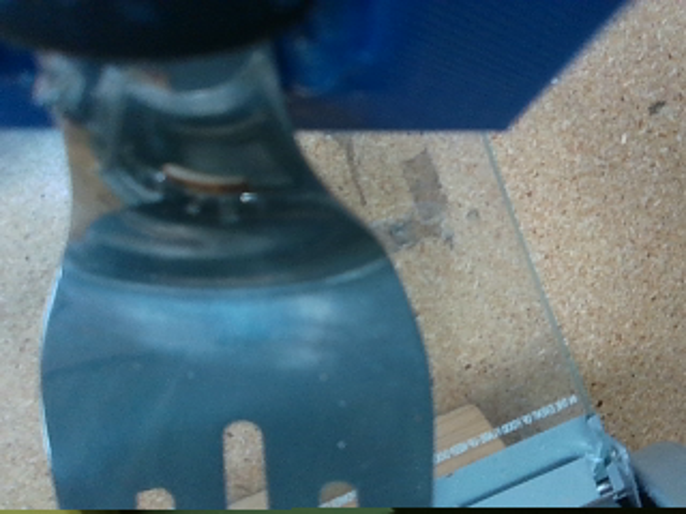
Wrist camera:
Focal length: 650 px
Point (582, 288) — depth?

Looks like 24.8 cm.

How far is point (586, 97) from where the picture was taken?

23.4 cm, roughly.

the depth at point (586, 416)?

Around 18.4 cm.

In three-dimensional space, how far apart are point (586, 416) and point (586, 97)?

Around 11.4 cm, point to point.

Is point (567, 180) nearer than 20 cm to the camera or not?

no

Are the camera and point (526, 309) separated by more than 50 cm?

no

